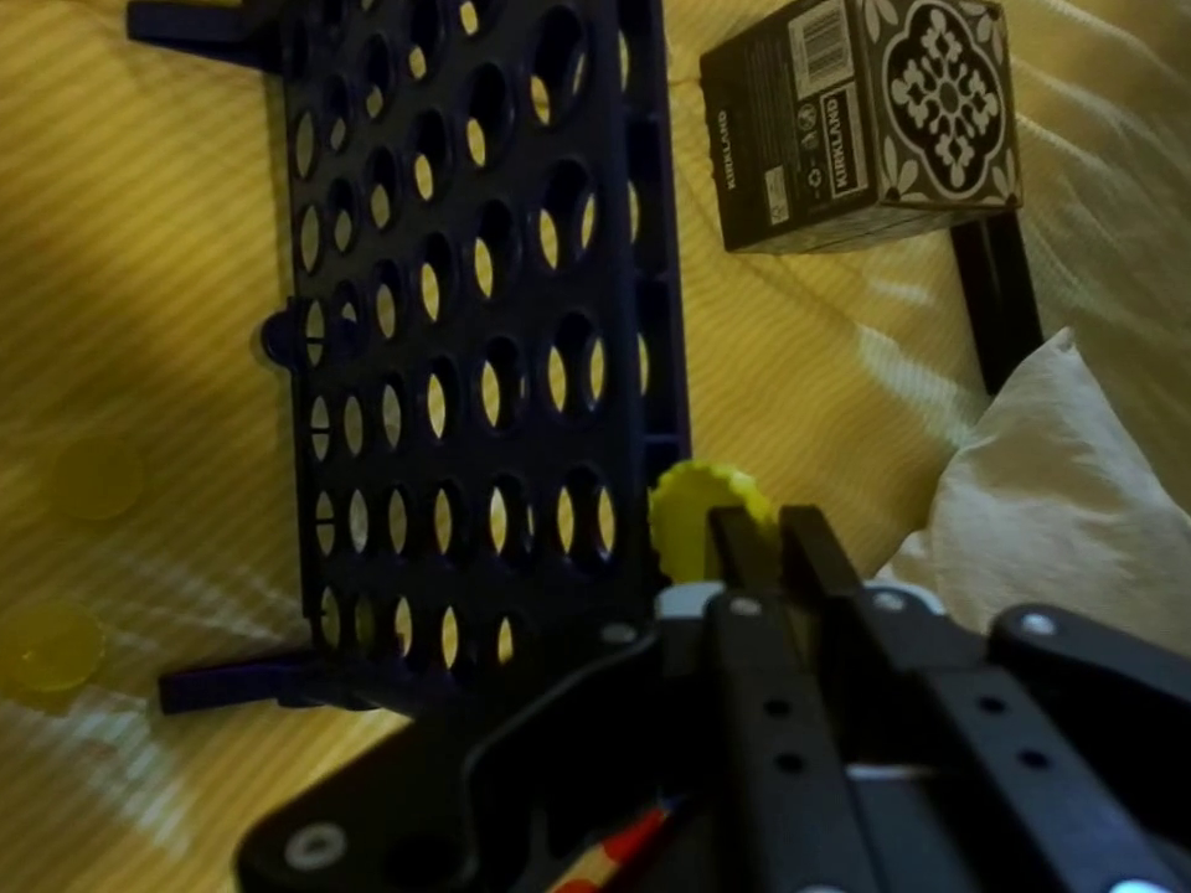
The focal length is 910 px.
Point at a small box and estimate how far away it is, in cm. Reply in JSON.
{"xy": [860, 84], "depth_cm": 44.7}
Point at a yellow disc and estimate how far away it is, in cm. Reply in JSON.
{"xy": [700, 485], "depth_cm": 17.4}
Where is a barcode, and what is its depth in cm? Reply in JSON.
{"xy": [821, 51], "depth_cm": 45.8}
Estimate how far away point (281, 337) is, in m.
0.343
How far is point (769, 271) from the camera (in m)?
0.549
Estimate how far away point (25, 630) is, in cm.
32.2
